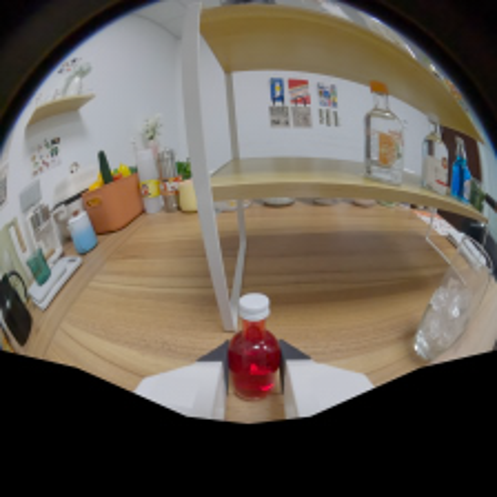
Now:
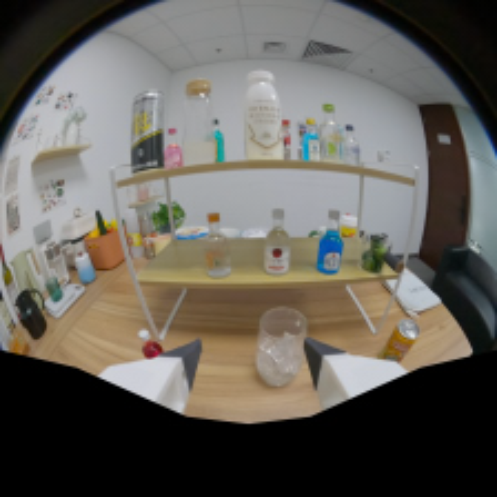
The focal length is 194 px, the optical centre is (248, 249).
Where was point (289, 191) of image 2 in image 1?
[311, 151]
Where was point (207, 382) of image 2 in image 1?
hidden
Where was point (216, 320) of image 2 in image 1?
[316, 281]
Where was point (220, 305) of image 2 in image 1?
[309, 258]
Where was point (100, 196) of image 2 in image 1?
hidden
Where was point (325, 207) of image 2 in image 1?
hidden
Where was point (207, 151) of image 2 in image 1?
out of view
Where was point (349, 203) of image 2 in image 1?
hidden
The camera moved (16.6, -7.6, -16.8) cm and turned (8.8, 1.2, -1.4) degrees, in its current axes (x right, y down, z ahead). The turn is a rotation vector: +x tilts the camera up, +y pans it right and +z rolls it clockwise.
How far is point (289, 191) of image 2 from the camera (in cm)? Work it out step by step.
Match in image 1: (311, 151)
Lens distortion: too large to triangulate
Estimated depth ~ 196.9 cm
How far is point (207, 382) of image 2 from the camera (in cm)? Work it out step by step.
Match in image 1: hidden, so can't triangulate
Estimated depth ~ 27.0 cm
